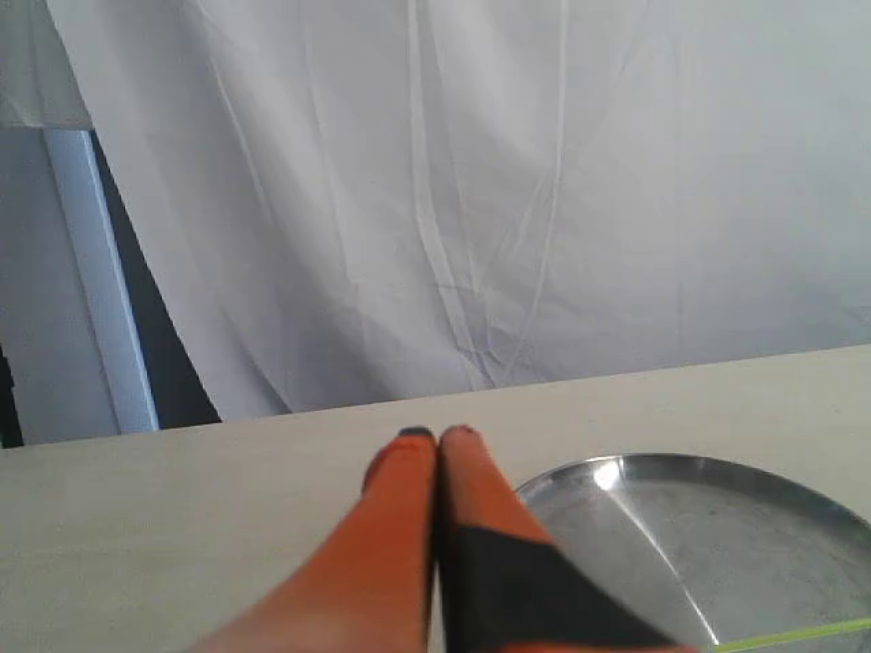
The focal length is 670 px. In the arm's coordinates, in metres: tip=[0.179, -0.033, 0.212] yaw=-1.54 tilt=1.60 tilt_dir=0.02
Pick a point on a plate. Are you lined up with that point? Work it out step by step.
Plate: pixel (653, 467)
Where the gripper would land if lowered vertically: below the picture
Gap right in the picture ≈ 0.153 m
Gap up in the picture ≈ 0.346 m
Picture right, in the arm's axes = (cos(yaw), sin(yaw)) = (cos(-1.54), sin(-1.54)) = (0.031, -1.000)
Picture up, in the arm's axes = (-sin(yaw), cos(yaw)) = (1.000, 0.031)
Move = gap right × picture right + gap up × picture up = 0.153 × (0.031, -1.000) + 0.346 × (1.000, 0.031) = (0.351, -0.142) m
Target = tip + move = (0.179, -0.033) + (0.351, -0.142) = (0.530, -0.175) m
Length of the move = √(0.351² + (-0.142)²) = 0.379 m
Lined up (within 0.02 m)? 0.379 ≥ 0.02, so no
